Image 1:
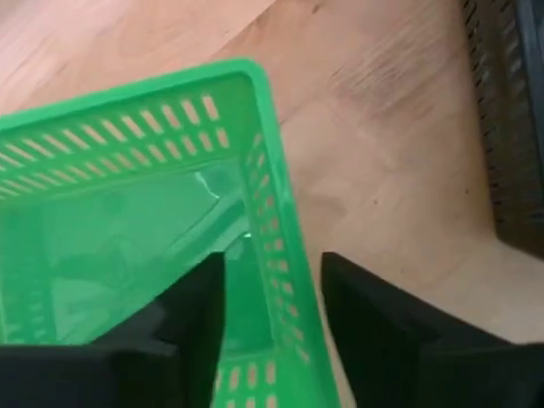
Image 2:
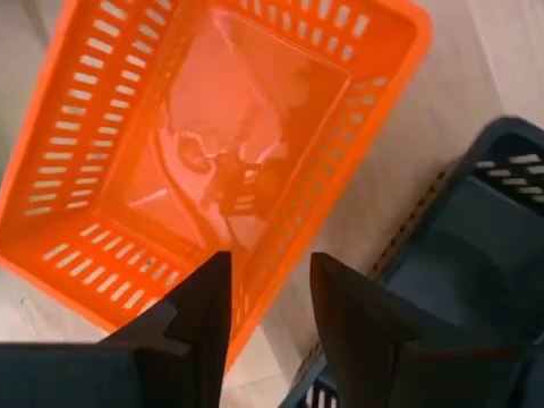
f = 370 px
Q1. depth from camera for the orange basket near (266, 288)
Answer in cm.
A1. 13.7cm

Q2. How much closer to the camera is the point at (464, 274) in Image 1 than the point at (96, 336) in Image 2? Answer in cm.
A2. 5.5cm

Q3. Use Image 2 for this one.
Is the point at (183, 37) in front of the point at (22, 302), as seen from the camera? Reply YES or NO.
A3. YES

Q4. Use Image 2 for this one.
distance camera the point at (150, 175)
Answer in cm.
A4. 19.0cm

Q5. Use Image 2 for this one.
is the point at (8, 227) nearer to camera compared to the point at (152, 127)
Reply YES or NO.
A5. YES

